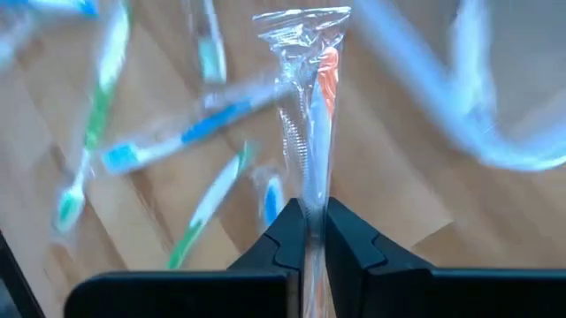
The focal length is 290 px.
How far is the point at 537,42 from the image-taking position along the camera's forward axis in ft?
0.555

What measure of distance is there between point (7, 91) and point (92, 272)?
0.581 ft

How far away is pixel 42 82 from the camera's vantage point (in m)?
0.243

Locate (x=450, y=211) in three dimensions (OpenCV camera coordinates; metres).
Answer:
(0.101, 0.033, 0.178)

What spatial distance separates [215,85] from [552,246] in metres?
0.237

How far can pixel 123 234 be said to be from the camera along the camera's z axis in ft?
0.743

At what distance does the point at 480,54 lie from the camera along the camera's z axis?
0.574ft

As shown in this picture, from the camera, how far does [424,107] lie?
0.181 m

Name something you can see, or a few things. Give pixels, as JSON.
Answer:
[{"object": "orange accent", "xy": [329, 75]}]

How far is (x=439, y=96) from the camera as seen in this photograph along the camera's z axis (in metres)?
0.179

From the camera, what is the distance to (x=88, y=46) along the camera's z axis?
23.3 cm

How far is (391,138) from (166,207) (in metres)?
0.171

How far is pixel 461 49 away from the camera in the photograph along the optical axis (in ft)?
0.576

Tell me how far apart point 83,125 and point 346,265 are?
252 millimetres

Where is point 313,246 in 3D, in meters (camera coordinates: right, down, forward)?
(0.008, 0.029, 0.096)

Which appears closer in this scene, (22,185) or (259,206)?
(259,206)

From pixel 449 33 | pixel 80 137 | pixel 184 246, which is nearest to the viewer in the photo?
pixel 449 33

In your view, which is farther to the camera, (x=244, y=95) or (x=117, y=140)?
(x=117, y=140)
